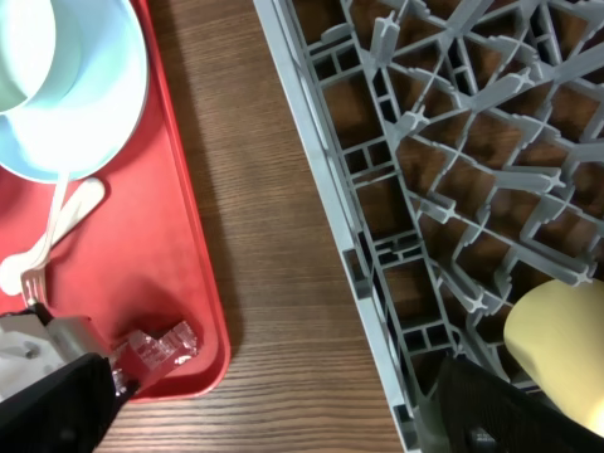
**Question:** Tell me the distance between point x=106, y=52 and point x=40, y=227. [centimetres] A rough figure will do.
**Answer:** The estimated distance from point x=40, y=227 to point x=106, y=52 is 17 cm.

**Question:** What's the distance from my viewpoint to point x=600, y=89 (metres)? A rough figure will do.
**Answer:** Point x=600, y=89 appears at a camera distance of 0.27 m.

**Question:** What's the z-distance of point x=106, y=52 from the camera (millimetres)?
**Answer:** The camera sees point x=106, y=52 at a depth of 321 mm.

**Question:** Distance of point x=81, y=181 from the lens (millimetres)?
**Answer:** In this image, the depth of point x=81, y=181 is roughly 349 mm.

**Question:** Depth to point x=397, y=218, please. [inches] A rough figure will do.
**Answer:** The distance between the lens and point x=397, y=218 is 12 in.

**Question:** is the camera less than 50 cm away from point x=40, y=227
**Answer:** yes

